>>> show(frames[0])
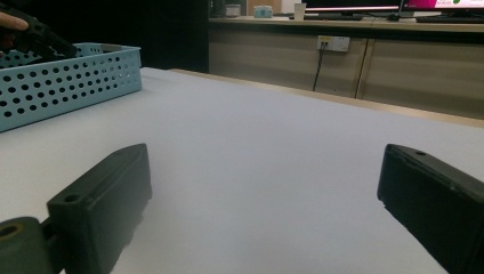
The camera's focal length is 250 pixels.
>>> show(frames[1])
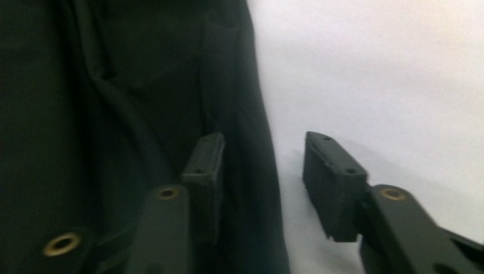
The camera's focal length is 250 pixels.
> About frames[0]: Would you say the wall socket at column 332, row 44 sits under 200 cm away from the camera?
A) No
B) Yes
B) Yes
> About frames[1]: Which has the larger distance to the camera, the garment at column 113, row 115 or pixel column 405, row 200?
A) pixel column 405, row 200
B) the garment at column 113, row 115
B) the garment at column 113, row 115
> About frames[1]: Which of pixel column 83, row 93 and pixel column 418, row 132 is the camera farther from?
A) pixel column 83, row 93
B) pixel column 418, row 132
A) pixel column 83, row 93
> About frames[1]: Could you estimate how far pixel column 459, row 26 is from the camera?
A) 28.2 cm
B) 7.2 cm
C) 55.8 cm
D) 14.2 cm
D) 14.2 cm
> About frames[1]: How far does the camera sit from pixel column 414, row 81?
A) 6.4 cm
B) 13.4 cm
B) 13.4 cm
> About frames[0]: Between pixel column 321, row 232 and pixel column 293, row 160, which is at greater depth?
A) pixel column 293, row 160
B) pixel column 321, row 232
A) pixel column 293, row 160
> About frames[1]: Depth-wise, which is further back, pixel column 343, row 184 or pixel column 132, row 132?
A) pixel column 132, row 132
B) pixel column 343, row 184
A) pixel column 132, row 132
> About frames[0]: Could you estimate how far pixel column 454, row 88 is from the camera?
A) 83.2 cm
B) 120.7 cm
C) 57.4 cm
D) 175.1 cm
B) 120.7 cm
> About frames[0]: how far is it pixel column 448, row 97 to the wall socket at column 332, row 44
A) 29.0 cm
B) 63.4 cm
B) 63.4 cm
